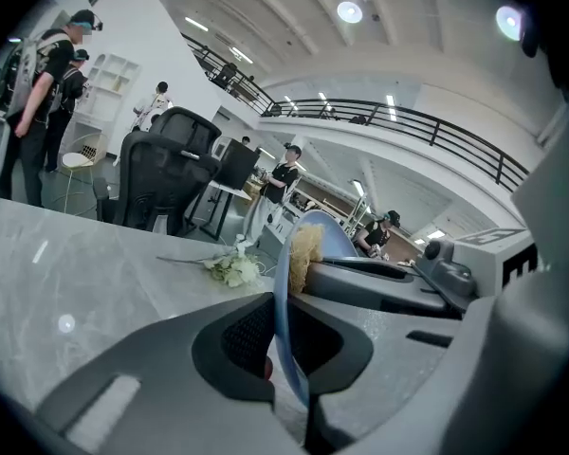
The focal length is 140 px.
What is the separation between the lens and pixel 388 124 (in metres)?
2.169

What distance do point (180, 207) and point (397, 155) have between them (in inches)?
111.06

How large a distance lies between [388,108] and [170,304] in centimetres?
402.7

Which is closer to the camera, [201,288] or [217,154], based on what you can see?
[201,288]

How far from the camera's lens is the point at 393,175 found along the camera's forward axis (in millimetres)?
2725

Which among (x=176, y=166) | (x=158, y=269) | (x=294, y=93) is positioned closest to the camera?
(x=158, y=269)

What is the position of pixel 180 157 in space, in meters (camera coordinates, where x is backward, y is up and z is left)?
(-0.486, 0.298, 0.443)

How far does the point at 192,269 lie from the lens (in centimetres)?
38.3

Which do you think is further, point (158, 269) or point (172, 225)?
point (172, 225)

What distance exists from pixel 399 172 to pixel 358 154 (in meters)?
0.815

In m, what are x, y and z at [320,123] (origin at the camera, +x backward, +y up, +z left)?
(-2.659, 2.265, -0.799)

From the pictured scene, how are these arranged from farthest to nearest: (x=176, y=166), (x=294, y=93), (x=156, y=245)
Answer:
(x=294, y=93), (x=176, y=166), (x=156, y=245)

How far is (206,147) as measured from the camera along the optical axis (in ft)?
1.876

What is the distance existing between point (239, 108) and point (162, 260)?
5.224 m

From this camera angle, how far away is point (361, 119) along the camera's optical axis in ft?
8.570

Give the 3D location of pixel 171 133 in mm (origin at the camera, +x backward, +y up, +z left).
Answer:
(-413, 383, 457)

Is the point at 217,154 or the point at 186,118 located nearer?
the point at 186,118

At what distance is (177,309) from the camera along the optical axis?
0.845ft

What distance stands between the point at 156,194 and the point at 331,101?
434.3cm

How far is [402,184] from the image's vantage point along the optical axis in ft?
8.999

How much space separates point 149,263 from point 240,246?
0.302 metres

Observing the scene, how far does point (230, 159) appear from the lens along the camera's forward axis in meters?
1.292

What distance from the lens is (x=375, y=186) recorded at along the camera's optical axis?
3852 millimetres
